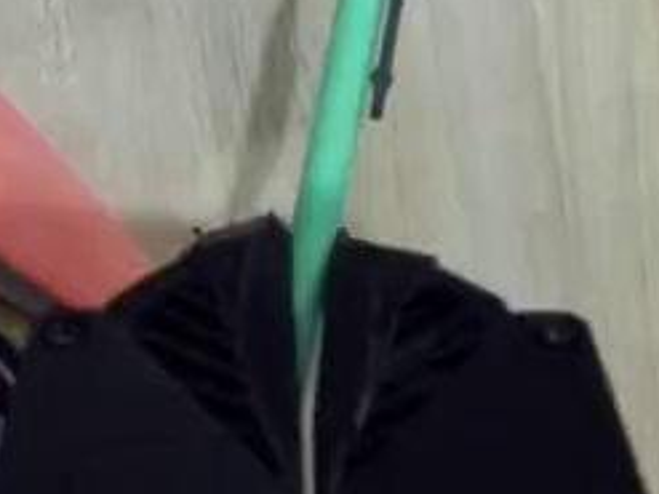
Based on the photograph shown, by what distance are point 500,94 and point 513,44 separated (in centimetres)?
2.1

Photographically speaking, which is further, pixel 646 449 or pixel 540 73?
pixel 646 449

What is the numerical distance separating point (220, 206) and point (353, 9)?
0.157 meters

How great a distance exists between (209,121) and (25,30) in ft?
0.233

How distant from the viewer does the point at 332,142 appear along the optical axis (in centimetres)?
20.7

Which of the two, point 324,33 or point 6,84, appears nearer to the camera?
point 6,84

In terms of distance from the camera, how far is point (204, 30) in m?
0.348

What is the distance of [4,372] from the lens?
11.87 inches

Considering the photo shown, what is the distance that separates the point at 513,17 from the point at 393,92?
2.36 inches

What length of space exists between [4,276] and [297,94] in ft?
0.453

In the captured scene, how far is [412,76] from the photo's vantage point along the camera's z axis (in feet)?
1.229

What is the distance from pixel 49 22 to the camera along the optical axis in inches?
13.05

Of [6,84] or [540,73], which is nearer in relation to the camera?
[6,84]

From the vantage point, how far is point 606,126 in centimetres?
40.3

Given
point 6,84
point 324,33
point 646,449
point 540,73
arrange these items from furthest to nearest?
point 646,449 > point 540,73 > point 324,33 > point 6,84

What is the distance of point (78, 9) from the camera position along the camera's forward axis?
0.334 meters

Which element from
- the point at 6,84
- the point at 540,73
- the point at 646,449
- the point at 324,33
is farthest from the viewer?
the point at 646,449

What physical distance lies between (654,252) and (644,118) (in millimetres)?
56

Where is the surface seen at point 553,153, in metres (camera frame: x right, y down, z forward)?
(0.091, -0.038, 0.397)

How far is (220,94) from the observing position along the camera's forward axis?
352 millimetres

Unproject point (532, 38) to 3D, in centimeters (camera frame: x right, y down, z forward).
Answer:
(8.1, -8.4, 39.0)

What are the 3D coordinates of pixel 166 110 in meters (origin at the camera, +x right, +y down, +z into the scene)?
(-0.058, -0.049, 0.346)

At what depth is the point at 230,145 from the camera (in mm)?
354
